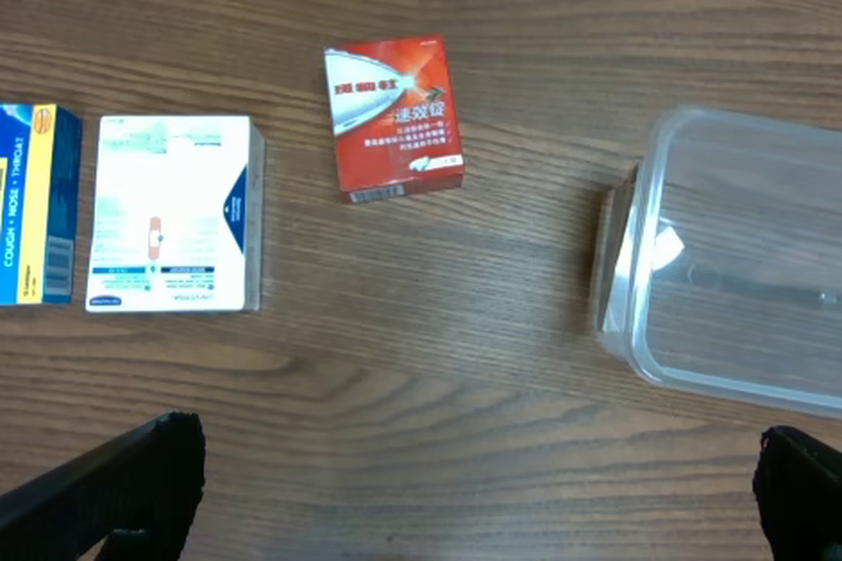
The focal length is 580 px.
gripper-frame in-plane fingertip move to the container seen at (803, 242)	right: 0.21 meters / down: 0.09 meters
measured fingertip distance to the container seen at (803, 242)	0.35 meters
